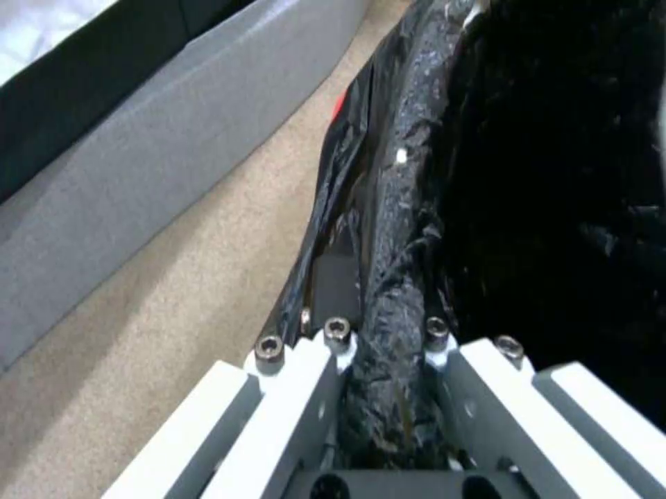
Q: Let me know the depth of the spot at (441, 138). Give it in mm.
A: 126 mm
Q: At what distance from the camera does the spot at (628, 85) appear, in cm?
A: 16.4 cm
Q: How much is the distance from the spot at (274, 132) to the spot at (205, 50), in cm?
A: 20.6 cm
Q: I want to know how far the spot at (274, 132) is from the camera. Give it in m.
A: 0.697 m
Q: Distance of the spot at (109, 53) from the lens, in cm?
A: 39.1 cm
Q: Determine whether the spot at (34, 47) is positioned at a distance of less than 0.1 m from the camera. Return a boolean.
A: false
